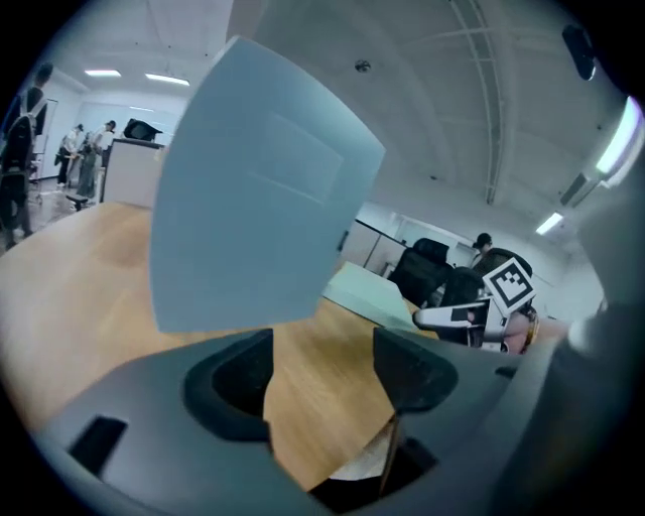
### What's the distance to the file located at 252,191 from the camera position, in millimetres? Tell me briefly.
It's roughly 128 mm from the lens.

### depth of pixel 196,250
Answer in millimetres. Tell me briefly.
118 mm, roughly.

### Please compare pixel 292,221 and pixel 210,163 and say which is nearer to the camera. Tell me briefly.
The closer one is pixel 210,163.

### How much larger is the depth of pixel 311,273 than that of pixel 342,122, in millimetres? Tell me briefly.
Depth difference is 79 mm.

